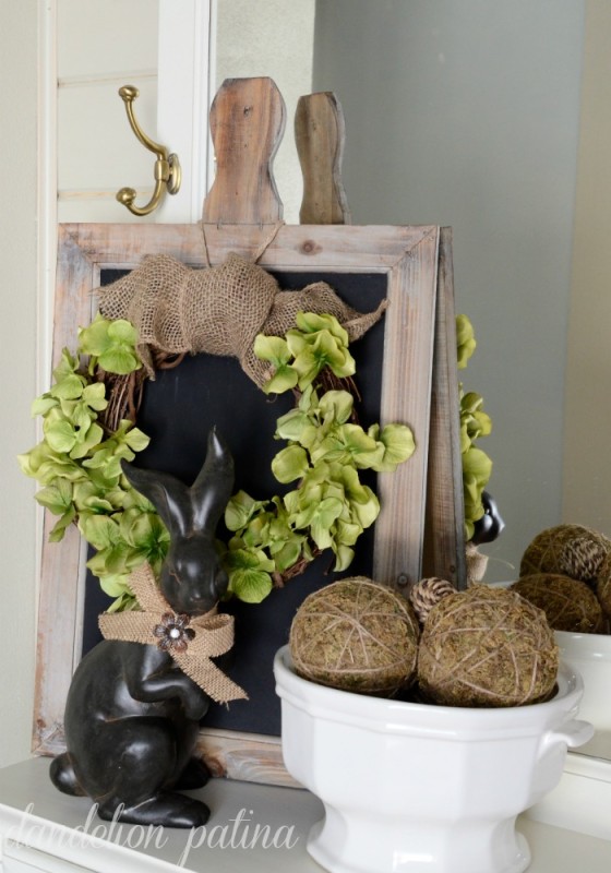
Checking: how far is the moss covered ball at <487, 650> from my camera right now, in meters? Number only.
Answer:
1.08
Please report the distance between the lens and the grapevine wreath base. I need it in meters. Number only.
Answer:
1.26
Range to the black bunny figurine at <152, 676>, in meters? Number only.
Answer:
1.21
